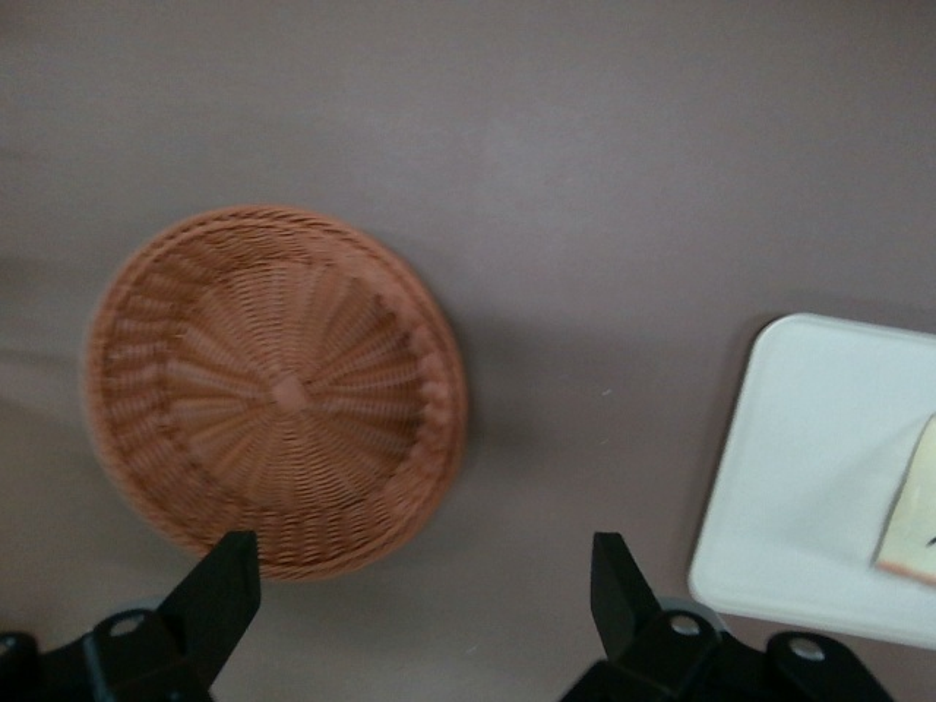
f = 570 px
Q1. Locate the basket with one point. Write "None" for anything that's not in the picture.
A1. column 280, row 389

